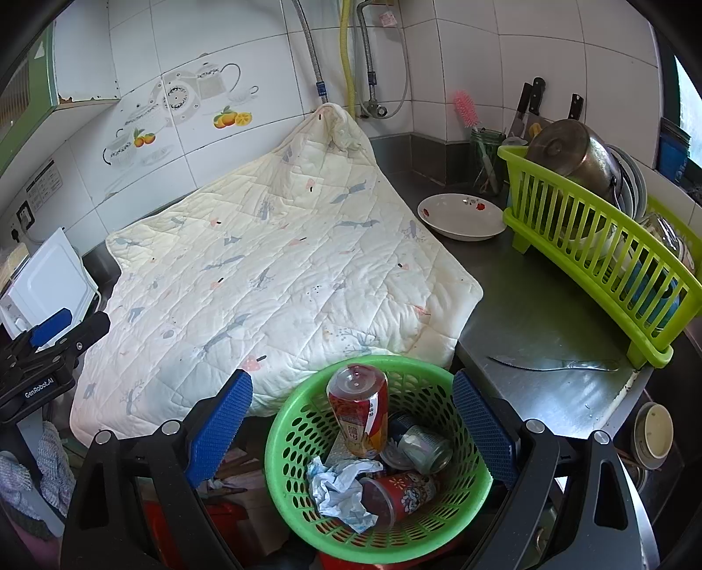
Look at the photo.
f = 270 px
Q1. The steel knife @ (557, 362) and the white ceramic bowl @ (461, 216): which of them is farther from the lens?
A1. The white ceramic bowl is deeper.

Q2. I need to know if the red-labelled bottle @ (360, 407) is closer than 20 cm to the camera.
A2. Nope

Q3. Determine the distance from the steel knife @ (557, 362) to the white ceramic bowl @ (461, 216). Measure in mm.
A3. Straight line: 359 mm.

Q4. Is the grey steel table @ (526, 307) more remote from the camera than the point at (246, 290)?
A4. Nope

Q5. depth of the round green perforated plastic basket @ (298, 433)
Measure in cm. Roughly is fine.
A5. About 33 cm.

